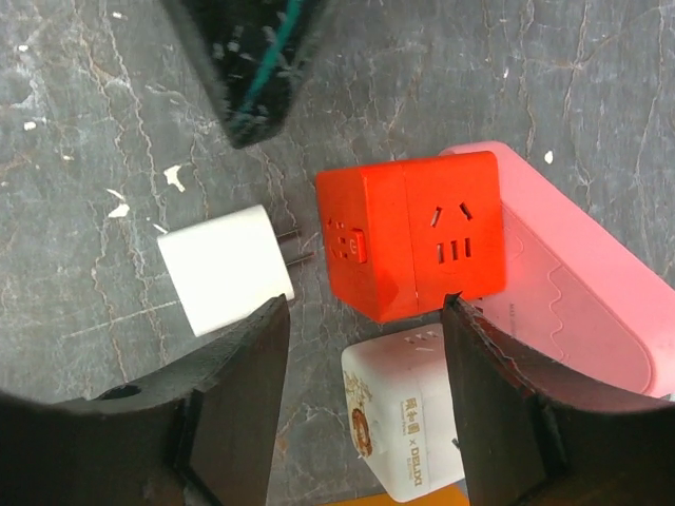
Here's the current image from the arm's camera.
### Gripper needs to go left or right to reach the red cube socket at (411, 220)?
right

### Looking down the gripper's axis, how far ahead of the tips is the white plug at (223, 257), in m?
0.029

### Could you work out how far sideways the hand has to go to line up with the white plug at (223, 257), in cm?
5.6 to the left

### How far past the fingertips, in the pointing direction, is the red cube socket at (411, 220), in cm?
3.4

